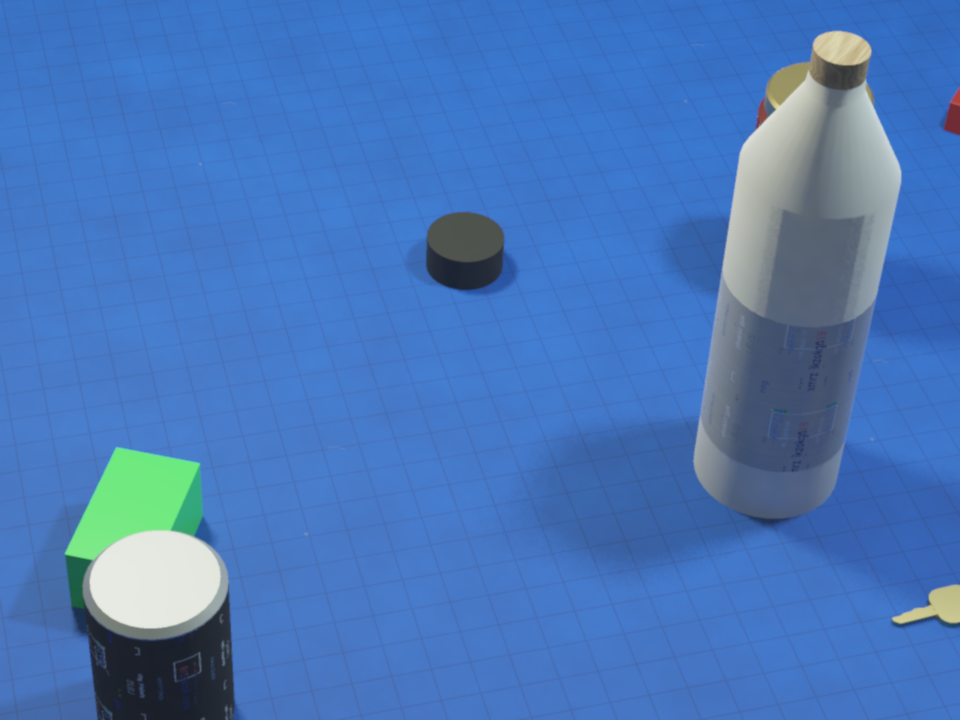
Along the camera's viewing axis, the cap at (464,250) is one hundred forty-eight centimetres out.
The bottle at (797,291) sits one hundred twenty-three centimetres from the camera.
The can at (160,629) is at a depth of one hundred thirteen centimetres.
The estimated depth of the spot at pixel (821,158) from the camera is one hundred nineteen centimetres.
